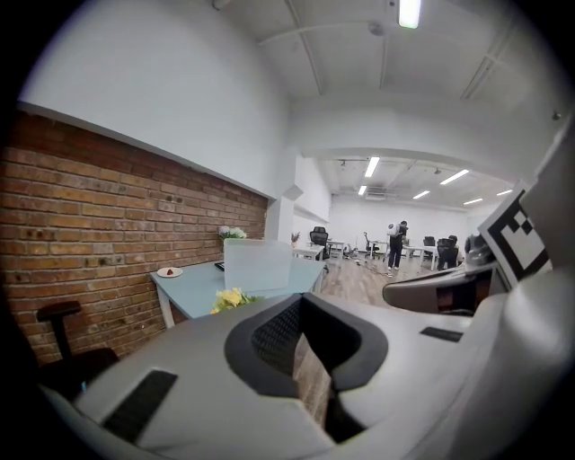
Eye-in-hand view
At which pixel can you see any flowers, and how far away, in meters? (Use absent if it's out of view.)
column 231, row 297, 0.39 m

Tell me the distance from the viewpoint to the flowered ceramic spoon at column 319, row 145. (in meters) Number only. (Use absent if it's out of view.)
absent

